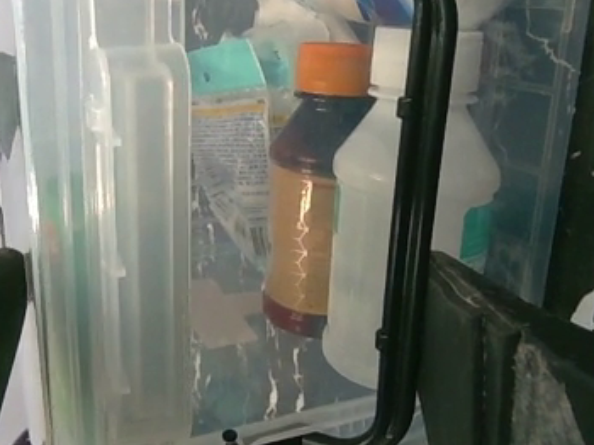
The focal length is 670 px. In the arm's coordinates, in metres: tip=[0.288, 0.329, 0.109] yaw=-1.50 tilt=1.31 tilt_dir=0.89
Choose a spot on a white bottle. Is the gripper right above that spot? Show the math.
White bottle: at (465, 206)
Going straight down, the gripper lands at: (480, 235)
Gap right in the image ≈ 0.005 m (measured parallel to the ground, though from here the point appears left of the landing spot)
Gap up in the image ≈ 0.009 m
Image right, in the arm's axes = (cos(yaw), sin(yaw)) = (cos(-1.50), sin(-1.50)) = (0.071, -0.997)
Image up, in the arm's axes = (-sin(yaw), cos(yaw)) = (0.997, 0.071)
Move = gap right × image right + gap up × image up = 0.005 × (0.071, -0.997) + 0.009 × (0.997, 0.071) = (0.009, -0.004) m
Target = tip + move = (0.288, 0.329) + (0.009, -0.004) = (0.297, 0.325) m
Length of the move = √(0.009² + (-0.004)²) = 0.010 m
Lined up (within 0.02 m)? 0.010 < 0.02, so yes
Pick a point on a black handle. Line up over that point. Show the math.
Black handle: at (425, 104)
Going straight down, the gripper lands at: (480, 235)
Gap right in the image ≈ 0.042 m (measured parallel to the ground, though from here the point appears left of the landing spot)
Gap up in the image ≈ 0.036 m
Image right, in the arm's axes = (cos(yaw), sin(yaw)) = (cos(-1.50), sin(-1.50)) = (0.071, -0.997)
Image up, in the arm's axes = (-sin(yaw), cos(yaw)) = (0.997, 0.071)
Move = gap right × image right + gap up × image up = 0.042 × (0.071, -0.997) + 0.036 × (0.997, 0.071) = (0.039, -0.039) m
Target = tip + move = (0.288, 0.329) + (0.039, -0.039) = (0.327, 0.290) m
Length of the move = √(0.039² + (-0.039)²) = 0.055 m
Already lined up (within 0.02 m)? 0.055 ≥ 0.02, so no
